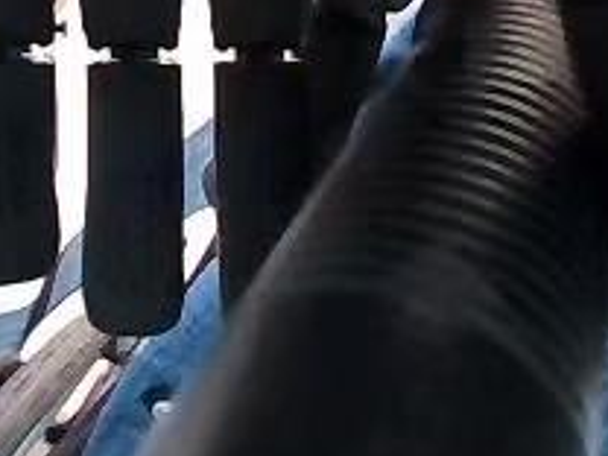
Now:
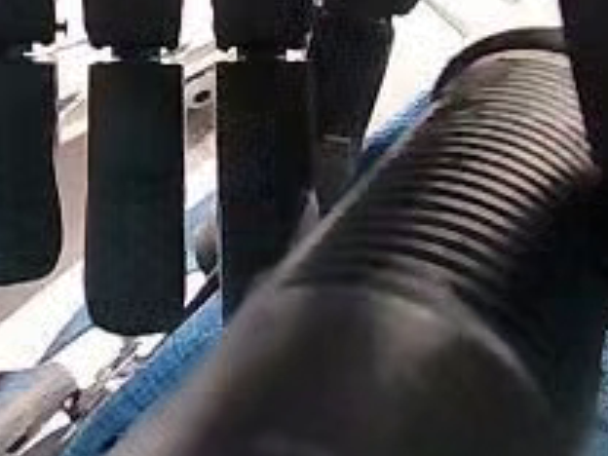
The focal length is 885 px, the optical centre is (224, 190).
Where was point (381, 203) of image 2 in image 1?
on the gripper
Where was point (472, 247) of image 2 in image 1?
on the gripper
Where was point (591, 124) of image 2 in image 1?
on the gripper
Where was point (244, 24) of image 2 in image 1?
on the gripper
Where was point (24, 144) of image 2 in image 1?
on the gripper
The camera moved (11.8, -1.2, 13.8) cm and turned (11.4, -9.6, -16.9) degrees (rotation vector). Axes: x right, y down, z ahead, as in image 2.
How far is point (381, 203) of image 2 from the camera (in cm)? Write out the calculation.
Match in image 1: it moves with the camera, so can't triangulate
Depth by eye ≈ 6.3 cm
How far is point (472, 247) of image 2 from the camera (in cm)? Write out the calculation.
Match in image 1: it moves with the camera, so can't triangulate
Depth by eye ≈ 5.8 cm
